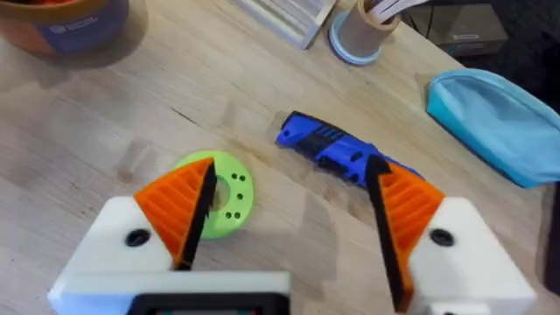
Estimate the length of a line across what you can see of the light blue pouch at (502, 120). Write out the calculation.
True size ~ 10.3 cm
Edge pixels: (478, 154), (524, 90)
Size in the image = sqrt((524 - 478)**2 + (154 - 90)**2) = 79 px
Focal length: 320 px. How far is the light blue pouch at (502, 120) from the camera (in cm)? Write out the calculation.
Distance = focal length * true size / size in the image = 320 * 10.3 / 79 = 41.7 cm
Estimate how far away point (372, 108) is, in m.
0.432
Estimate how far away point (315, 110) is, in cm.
40.3
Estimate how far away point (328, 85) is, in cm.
41.9
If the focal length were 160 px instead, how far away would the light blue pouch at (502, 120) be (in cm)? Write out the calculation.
Distance = focal length * true size / size in the image = 160 * 10.3 / 79 = 20.9 cm
